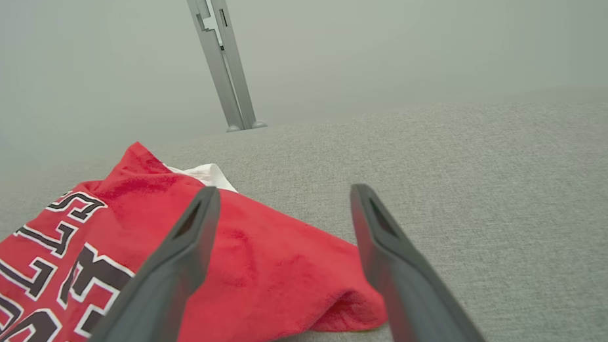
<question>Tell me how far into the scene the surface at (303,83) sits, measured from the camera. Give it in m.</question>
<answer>0.734 m</answer>
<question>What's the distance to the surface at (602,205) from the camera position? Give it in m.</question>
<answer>0.245 m</answer>
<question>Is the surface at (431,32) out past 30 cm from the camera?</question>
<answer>yes</answer>
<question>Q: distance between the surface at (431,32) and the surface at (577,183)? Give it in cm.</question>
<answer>50.1 cm</answer>
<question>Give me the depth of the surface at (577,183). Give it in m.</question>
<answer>0.267 m</answer>
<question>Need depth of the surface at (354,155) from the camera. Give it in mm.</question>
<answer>345 mm</answer>
